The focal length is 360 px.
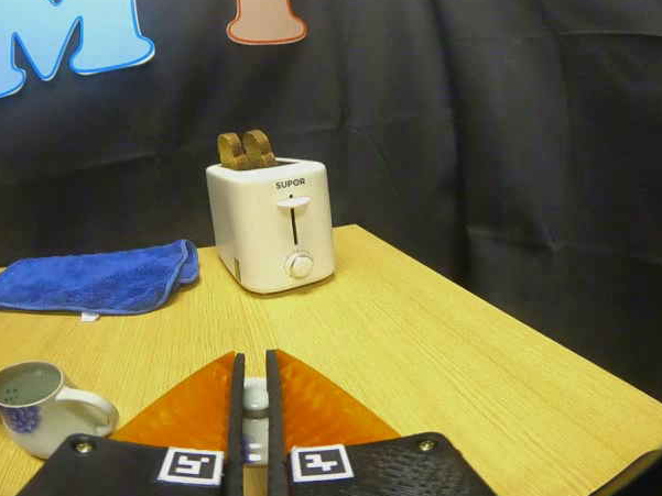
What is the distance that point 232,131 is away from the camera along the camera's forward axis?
591 millimetres

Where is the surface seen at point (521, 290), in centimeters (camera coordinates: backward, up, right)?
(-53.7, -9.1, 32.8)

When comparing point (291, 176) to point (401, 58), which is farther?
point (401, 58)

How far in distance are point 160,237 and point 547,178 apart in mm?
683

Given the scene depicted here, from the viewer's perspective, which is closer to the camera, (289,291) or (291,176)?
(291,176)

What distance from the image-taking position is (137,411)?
0.222 meters

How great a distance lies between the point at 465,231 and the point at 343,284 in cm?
29.6

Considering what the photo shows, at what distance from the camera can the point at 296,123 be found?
0.639 metres

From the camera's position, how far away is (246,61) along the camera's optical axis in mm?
554

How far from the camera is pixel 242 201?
0.389m

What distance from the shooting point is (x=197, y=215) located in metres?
0.616

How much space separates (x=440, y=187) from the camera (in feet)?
2.086

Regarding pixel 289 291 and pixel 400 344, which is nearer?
pixel 400 344

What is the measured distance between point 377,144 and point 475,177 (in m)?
0.217

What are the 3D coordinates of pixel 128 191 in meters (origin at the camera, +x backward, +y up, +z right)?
(-0.544, 0.108, -0.357)

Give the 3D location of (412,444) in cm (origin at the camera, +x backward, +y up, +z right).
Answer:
(-7.9, -5.9, 2.5)

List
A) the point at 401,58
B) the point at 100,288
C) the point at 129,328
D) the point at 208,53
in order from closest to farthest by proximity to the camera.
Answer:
the point at 129,328
the point at 100,288
the point at 208,53
the point at 401,58

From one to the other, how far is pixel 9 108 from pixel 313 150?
0.605 metres

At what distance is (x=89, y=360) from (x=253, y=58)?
24.25 inches

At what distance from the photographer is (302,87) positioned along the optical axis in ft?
2.031

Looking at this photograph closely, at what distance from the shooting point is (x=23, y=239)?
1.583ft

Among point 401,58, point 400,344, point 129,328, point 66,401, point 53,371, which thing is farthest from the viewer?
point 401,58

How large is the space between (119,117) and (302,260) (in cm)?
42.8
